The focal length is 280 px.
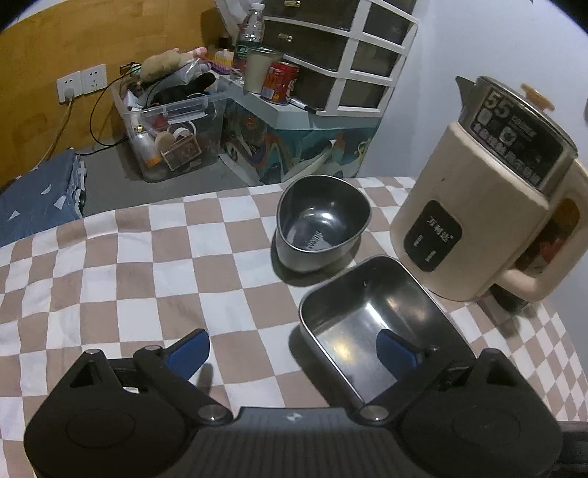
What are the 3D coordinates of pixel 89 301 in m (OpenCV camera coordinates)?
(-0.176, 0.029, 0.189)

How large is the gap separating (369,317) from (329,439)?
0.614 feet

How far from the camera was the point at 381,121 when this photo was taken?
605 mm

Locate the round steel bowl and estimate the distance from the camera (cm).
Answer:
(322, 221), 27.9 cm

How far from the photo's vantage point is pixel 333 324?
0.220 metres

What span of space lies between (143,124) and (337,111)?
1.413 ft

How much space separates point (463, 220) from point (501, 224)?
0.036 metres

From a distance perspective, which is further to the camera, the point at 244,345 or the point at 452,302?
the point at 452,302

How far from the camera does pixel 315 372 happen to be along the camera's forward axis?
0.639 feet

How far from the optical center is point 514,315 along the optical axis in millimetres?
264

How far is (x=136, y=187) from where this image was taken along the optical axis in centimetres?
56.1

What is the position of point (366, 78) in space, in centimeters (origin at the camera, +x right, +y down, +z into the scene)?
(15.5, -39.8, 46.0)

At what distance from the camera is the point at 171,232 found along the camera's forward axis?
0.811ft

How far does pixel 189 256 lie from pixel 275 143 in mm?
375

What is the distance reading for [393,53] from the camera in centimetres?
43.3

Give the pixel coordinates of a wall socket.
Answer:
[76, 83]

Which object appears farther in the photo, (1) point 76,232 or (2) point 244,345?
(1) point 76,232

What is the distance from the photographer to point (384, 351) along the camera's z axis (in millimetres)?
130

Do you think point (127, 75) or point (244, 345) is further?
point (127, 75)
